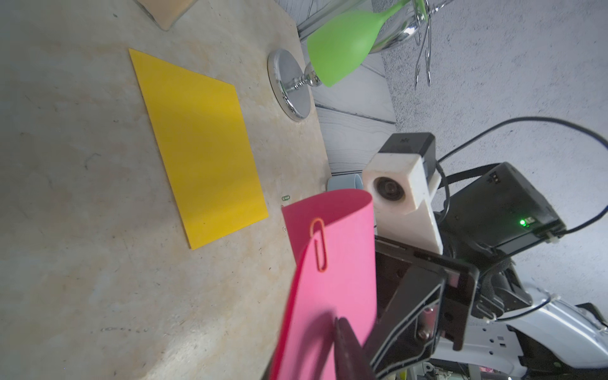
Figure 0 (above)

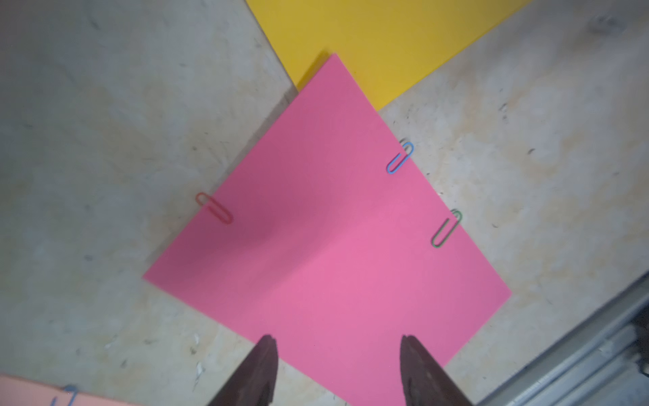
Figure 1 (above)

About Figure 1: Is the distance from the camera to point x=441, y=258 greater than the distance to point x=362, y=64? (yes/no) yes
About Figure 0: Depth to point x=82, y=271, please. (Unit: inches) 6.5 inches
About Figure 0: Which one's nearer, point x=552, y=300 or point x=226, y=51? point x=552, y=300
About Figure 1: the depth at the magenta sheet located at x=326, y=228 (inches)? 5.4 inches
